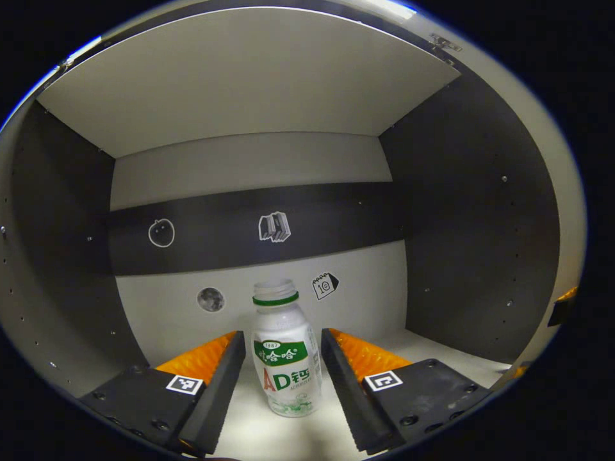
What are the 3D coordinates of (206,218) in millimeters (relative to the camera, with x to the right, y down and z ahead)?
(-135, -20, 251)

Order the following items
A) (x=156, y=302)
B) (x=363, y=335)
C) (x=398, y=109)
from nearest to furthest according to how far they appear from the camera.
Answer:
(x=156, y=302), (x=398, y=109), (x=363, y=335)

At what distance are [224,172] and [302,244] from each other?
16.2 cm

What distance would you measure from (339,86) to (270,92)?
88 mm

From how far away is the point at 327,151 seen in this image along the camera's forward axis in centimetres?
31.2

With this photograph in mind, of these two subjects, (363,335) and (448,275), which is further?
(363,335)

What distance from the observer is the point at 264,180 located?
11.00 inches

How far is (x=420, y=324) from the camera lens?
0.971ft

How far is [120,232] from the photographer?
0.209m

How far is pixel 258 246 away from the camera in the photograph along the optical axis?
26.9 centimetres

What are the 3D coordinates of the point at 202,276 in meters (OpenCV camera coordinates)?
(-0.140, 0.071, 0.245)

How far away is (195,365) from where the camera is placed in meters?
0.078

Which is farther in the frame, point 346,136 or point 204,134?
point 346,136

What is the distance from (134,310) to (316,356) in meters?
0.278

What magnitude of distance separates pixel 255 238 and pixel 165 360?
0.292 metres

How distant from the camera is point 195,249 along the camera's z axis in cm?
24.4

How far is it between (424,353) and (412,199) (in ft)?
0.968

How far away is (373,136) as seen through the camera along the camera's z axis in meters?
0.346

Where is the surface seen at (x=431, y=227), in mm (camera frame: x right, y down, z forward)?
(192, -6, 275)

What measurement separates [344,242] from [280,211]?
4.32 inches

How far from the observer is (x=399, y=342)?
0.299 metres

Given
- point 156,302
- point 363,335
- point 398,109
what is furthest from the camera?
point 363,335

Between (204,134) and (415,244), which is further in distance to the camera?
(415,244)
